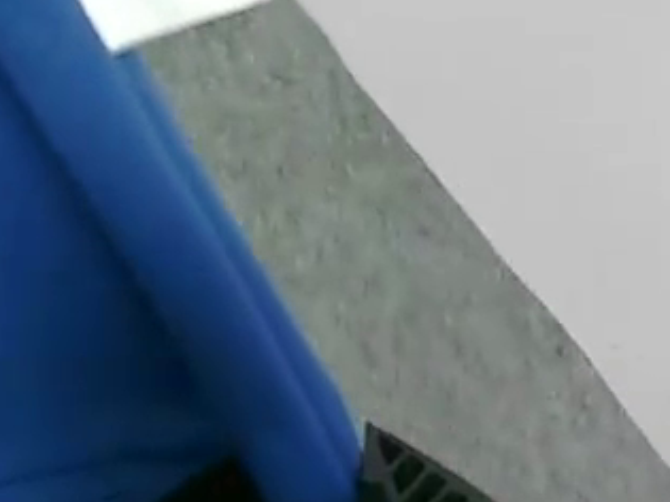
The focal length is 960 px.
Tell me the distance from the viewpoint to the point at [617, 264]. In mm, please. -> 474 millimetres.
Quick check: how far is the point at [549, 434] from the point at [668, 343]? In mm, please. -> The distance is about 85 millimetres.
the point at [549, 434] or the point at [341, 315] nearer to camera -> The closer one is the point at [341, 315].
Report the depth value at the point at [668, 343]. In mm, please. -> The camera is 497 millimetres from the point at [668, 343].
